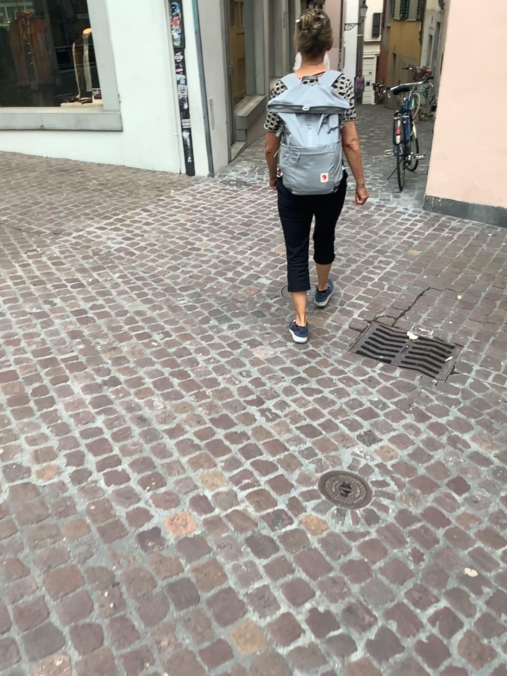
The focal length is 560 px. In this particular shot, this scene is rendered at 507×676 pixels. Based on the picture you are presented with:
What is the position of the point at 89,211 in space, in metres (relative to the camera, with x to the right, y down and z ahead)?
(-1.40, -1.03, 4.82)

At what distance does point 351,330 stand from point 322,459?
1139mm

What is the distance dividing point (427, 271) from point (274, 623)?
2.83 meters

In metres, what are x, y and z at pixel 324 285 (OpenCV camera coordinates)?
(0.45, -0.28, 3.50)

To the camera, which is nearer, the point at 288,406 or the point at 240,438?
the point at 240,438

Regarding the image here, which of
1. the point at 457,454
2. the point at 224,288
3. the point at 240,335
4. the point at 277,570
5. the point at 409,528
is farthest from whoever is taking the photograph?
the point at 224,288

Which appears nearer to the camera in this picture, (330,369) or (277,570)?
(277,570)

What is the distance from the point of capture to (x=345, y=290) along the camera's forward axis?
12.0ft

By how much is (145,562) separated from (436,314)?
2.33 meters

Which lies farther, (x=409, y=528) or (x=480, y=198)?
(x=480, y=198)

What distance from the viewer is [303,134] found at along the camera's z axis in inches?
100

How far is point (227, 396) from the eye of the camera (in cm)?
260

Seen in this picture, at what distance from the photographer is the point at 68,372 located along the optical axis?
2.69m

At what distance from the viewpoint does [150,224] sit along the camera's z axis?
4.58 metres

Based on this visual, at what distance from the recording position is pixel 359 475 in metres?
2.20

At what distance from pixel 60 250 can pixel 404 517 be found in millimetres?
3073

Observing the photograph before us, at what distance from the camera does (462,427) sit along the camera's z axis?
2.49 m

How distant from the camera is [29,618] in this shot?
5.19 ft

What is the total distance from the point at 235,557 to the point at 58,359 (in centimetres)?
146

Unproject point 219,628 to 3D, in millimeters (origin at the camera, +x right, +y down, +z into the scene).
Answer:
(-94, 842, 1587)

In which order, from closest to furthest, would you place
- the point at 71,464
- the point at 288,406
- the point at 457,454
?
1. the point at 71,464
2. the point at 457,454
3. the point at 288,406

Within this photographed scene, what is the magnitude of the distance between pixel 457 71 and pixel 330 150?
94.3 inches

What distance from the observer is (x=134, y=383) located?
264 cm
